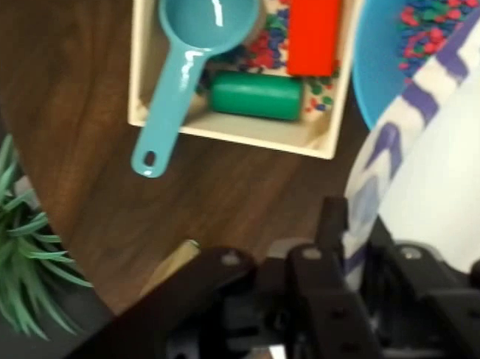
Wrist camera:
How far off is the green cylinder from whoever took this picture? Relative to the camera, the green cylinder sits at a depth of 364 mm.
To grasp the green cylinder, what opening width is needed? For the green cylinder, the width is 28 mm.
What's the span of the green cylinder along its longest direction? In real life, the green cylinder is about 63 mm long.
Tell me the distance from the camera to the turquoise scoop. The camera sees the turquoise scoop at a depth of 346 mm.
